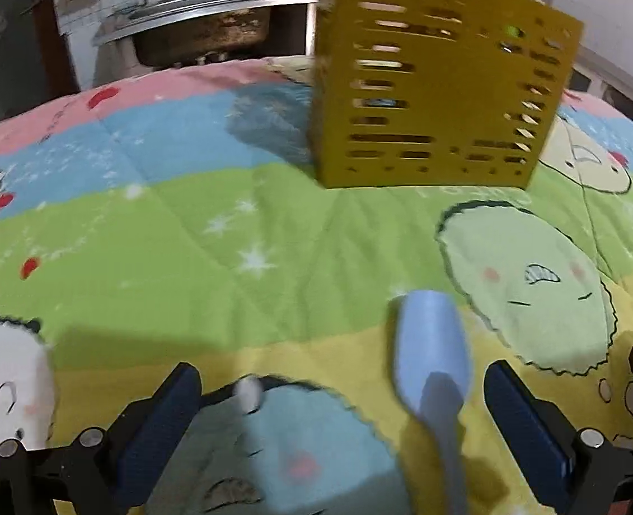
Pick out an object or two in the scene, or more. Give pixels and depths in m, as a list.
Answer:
- light blue spoon (433, 360): 0.122 m
- yellow slotted utensil holder (445, 91): 0.159 m
- sink (207, 24): 0.784 m

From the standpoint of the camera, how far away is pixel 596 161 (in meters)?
0.237

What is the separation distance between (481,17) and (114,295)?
0.736ft

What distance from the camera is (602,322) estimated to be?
0.456ft

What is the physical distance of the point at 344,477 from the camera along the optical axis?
10.1cm

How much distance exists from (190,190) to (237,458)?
0.479ft

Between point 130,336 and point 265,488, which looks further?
point 130,336

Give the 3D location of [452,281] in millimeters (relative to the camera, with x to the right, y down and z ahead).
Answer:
(63, 11, 152)

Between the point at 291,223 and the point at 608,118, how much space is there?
46.5cm

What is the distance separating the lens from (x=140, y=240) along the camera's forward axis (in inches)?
6.56

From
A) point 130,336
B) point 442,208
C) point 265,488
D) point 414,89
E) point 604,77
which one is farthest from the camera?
point 604,77

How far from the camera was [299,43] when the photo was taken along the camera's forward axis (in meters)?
0.942

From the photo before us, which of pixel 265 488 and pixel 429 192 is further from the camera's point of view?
pixel 429 192

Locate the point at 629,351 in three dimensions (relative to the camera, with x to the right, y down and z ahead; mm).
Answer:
(172, 51, 126)

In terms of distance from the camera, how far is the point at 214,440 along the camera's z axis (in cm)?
10.8

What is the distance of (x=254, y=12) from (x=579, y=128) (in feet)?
3.049

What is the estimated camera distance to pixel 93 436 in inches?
2.50

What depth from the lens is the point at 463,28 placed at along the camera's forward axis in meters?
0.132
